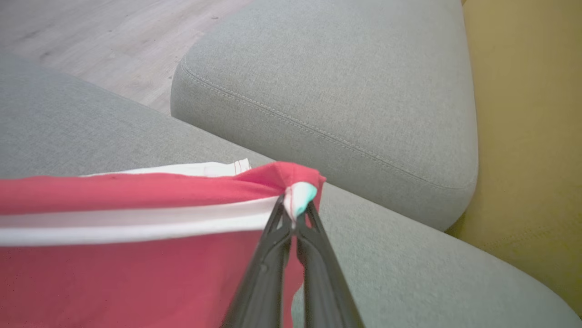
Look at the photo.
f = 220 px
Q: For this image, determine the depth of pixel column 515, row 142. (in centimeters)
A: 37.6 centimeters.
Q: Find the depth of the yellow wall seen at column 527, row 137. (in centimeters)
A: 35.7 centimeters.
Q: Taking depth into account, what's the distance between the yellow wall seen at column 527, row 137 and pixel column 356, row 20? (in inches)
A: 16.8 inches.
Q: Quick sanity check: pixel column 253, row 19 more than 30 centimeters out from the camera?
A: Yep.
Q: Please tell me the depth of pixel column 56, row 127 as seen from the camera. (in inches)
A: 9.1 inches.
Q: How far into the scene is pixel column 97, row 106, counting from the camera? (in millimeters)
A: 261 millimeters.
